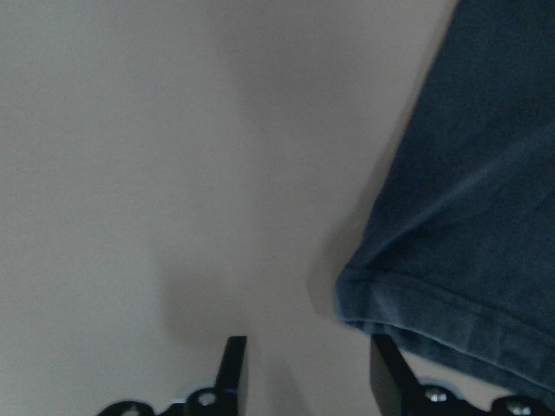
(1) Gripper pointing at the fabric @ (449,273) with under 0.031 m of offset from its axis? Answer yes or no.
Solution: no
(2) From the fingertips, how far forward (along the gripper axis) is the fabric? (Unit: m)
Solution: 0.034 m
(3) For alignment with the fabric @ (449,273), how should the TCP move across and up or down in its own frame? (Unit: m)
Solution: right by 0.069 m / up by 0.023 m
